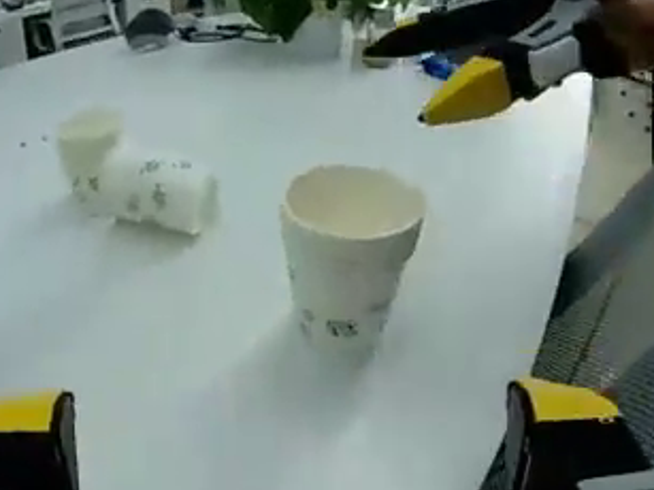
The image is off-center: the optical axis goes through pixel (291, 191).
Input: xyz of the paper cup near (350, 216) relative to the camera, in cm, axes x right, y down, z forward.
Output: (3.7, 2.0, 26.3)
